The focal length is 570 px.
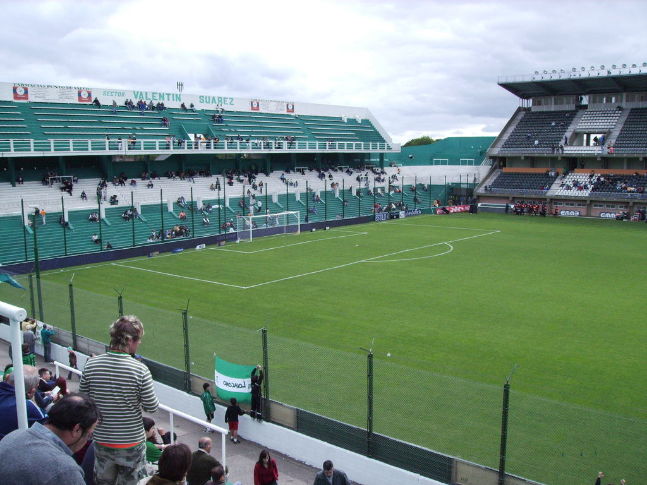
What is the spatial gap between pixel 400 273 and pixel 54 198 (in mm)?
24998

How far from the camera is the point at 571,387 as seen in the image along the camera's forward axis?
44.2 feet

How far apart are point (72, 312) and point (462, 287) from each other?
1614cm

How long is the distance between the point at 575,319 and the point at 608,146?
43.5m

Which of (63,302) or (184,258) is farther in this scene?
(184,258)

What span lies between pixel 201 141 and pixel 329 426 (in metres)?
42.9

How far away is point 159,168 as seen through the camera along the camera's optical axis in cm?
5000

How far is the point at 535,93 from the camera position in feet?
216

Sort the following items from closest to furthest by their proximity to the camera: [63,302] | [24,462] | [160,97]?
[24,462] → [63,302] → [160,97]

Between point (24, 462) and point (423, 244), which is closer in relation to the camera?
point (24, 462)

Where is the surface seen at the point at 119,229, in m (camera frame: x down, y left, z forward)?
(-0.85, 13.30, 37.03)

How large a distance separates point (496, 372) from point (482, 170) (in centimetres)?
5550

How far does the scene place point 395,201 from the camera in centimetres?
5906

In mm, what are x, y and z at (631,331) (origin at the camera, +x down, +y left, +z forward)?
(2868, -9882, 18203)

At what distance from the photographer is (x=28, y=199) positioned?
37125mm

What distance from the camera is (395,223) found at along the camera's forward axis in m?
50.6

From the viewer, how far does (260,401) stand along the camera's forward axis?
11.1m

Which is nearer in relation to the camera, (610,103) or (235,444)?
(235,444)

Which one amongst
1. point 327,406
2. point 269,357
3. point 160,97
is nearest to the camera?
point 327,406

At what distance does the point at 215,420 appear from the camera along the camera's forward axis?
11680mm

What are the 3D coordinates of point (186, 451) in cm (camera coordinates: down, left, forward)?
(145, 96, 394)

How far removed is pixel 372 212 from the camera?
177 ft

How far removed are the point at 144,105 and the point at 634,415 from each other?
49476 millimetres
